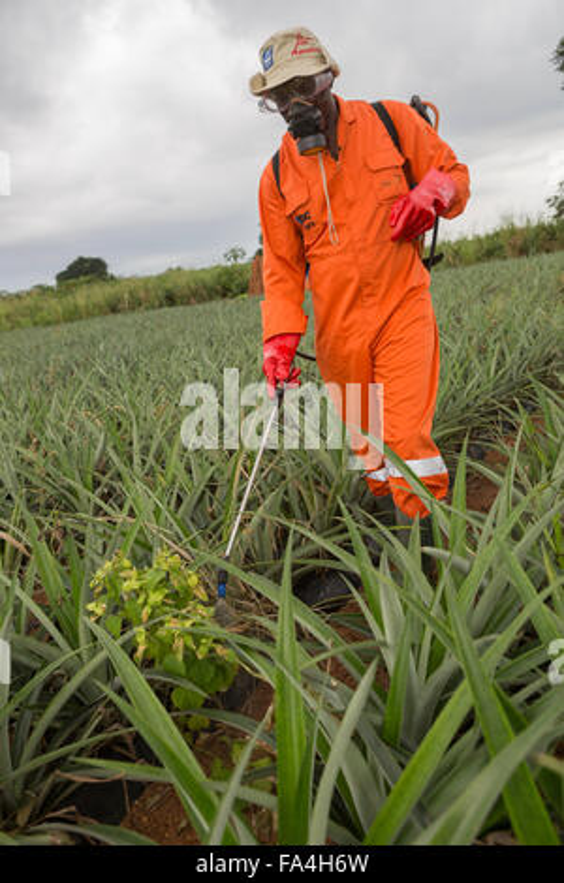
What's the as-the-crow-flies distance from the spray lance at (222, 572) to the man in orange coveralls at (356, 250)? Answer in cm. 117.5
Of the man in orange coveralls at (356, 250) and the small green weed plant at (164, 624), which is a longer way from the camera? man in orange coveralls
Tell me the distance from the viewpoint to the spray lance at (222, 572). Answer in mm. 1846
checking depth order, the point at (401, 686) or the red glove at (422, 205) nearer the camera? point at (401, 686)
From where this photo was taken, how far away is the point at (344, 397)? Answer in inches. 102.1
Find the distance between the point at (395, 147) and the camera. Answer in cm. 233.9
